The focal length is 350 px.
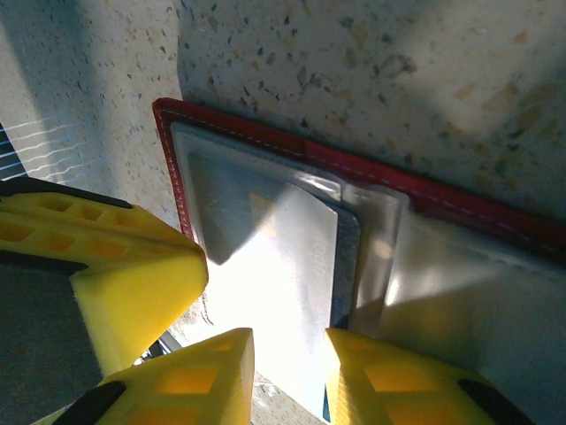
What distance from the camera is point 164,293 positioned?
101mm

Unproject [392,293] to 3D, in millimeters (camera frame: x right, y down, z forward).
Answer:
(22, 16, 72)

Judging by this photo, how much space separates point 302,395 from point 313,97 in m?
0.104

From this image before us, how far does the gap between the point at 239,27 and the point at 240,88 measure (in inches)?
0.53

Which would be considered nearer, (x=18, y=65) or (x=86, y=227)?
(x=86, y=227)

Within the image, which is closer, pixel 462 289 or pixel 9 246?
pixel 462 289

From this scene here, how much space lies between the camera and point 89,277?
3.28 inches

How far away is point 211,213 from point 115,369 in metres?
0.051

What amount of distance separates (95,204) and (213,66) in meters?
0.065

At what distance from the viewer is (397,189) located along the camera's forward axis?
6.3 cm

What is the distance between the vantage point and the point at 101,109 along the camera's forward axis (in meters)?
0.161

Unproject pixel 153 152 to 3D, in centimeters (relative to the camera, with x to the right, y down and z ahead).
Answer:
(-5.3, -2.6, 14.0)

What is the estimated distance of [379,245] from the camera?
6.9 centimetres

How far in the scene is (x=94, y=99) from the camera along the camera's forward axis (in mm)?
162

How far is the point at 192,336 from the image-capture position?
22.9 centimetres

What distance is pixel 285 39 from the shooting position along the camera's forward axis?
0.068 metres

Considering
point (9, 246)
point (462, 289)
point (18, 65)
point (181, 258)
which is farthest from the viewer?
point (18, 65)

